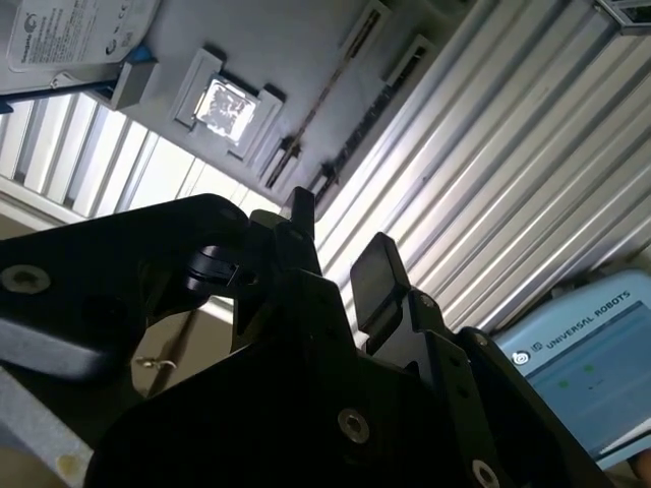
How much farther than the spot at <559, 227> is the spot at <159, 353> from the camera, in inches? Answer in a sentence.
The spot at <159, 353> is farther from the camera than the spot at <559, 227> by 7.8 in.
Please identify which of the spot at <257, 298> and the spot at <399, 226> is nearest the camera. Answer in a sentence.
The spot at <257, 298> and the spot at <399, 226> differ in depth, and the closer of them is the spot at <257, 298>.
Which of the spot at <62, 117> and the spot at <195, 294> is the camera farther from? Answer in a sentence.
Of the spot at <62, 117> and the spot at <195, 294>, the camera is farther from the spot at <62, 117>.
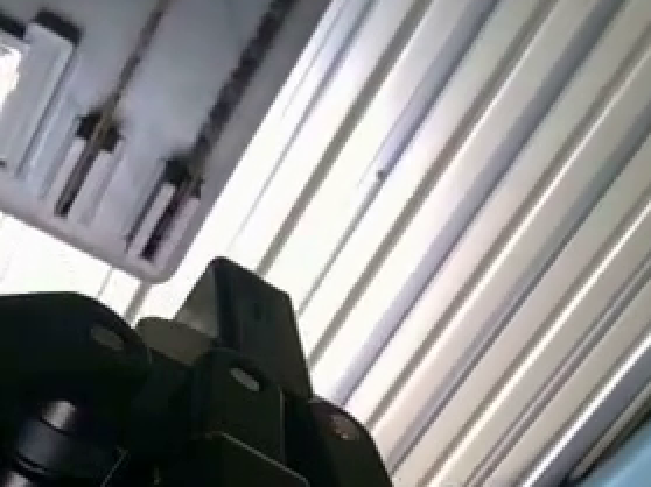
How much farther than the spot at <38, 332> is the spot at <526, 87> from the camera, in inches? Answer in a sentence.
The spot at <526, 87> is farther from the camera than the spot at <38, 332> by 10.4 in.
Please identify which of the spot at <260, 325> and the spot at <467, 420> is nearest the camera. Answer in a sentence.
The spot at <260, 325> and the spot at <467, 420> differ in depth, and the closer of them is the spot at <260, 325>.
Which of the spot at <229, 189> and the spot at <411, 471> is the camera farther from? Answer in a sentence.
Of the spot at <229, 189> and the spot at <411, 471>, the camera is farther from the spot at <411, 471>.
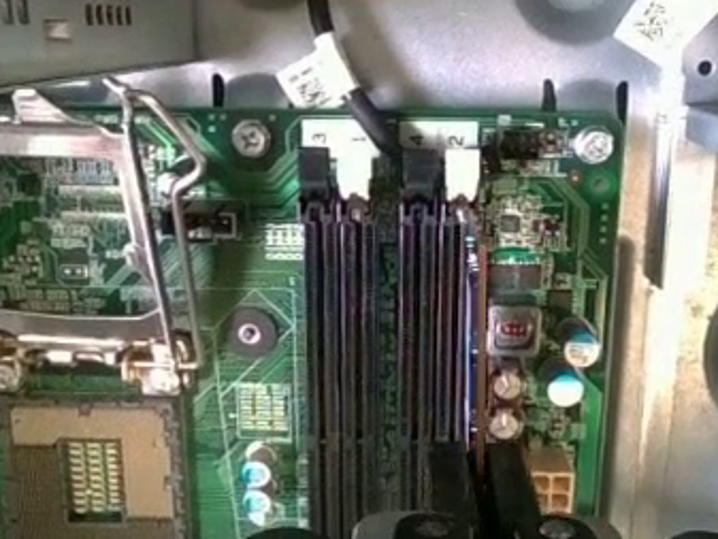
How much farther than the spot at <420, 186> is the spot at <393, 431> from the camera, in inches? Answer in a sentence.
The spot at <393, 431> is farther from the camera than the spot at <420, 186> by 1.1 in.
